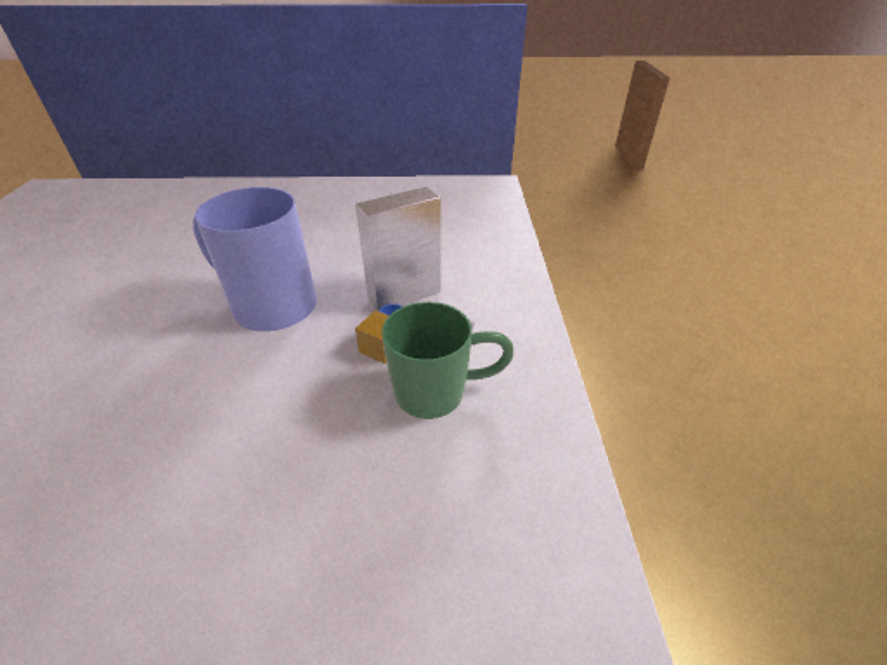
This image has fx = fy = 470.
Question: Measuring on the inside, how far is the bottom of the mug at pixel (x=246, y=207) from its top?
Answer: 11.5 cm

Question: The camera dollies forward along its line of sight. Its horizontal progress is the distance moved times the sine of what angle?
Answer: 48 degrees

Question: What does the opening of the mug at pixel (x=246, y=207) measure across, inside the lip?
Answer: 8.9 cm

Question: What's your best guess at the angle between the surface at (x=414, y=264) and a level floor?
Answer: 90 degrees

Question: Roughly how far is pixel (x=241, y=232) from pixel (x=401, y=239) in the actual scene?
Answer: 14.9 cm

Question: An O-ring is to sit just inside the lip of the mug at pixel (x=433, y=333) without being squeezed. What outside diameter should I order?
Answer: 7.0 cm

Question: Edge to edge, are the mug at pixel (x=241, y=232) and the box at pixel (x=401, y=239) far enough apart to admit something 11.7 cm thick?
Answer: no

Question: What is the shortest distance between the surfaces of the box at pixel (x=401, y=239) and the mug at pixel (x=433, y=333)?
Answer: 9.1 cm

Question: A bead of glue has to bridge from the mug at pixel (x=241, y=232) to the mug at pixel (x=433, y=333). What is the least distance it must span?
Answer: 13.7 cm

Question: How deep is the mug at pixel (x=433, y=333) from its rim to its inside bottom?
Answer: 7.4 cm

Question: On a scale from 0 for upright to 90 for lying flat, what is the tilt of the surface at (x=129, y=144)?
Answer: 0 degrees

